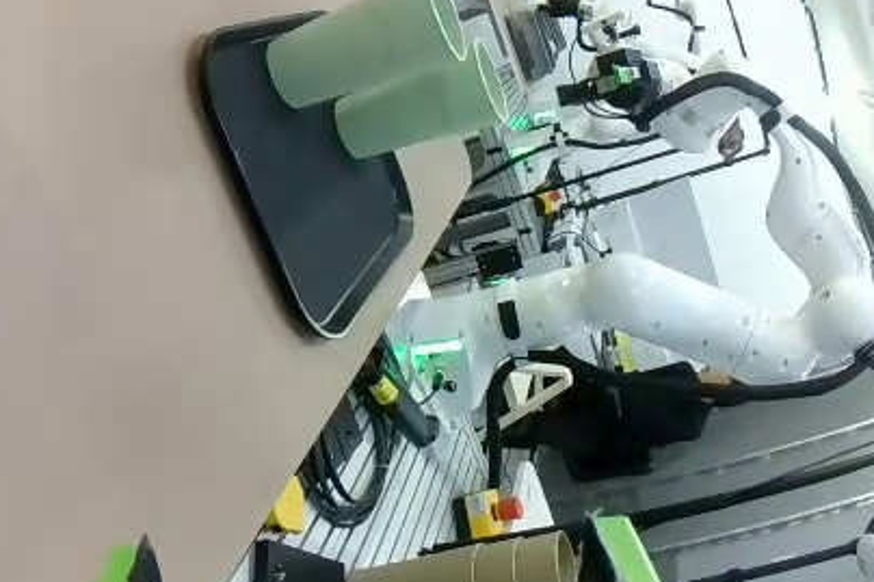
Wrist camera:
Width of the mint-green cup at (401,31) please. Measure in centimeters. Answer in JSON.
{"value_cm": 6.9}

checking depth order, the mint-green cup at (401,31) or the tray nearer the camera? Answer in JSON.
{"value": "mint-green cup"}

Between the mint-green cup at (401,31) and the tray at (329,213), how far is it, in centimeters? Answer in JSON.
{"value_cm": 18.0}

